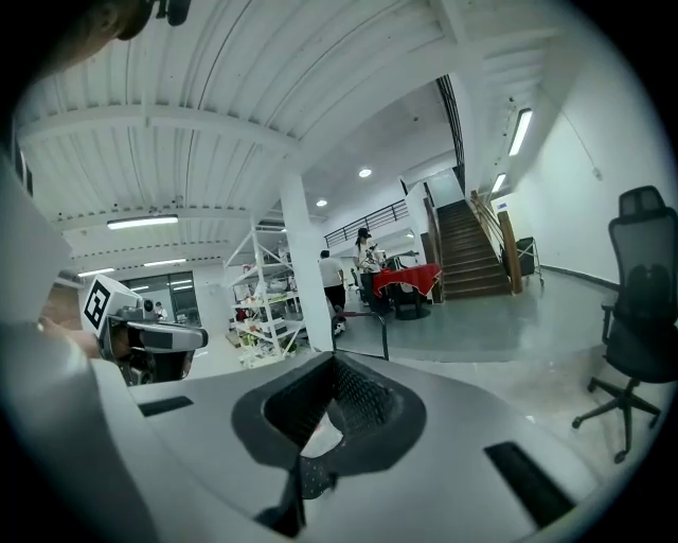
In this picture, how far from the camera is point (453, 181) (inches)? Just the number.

234.4

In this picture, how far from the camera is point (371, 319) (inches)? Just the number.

108.7

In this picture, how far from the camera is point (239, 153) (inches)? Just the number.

62.7

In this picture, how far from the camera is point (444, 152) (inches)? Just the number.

191.4

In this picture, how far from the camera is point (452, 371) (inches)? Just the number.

38.9

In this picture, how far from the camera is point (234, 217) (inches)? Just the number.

111.6

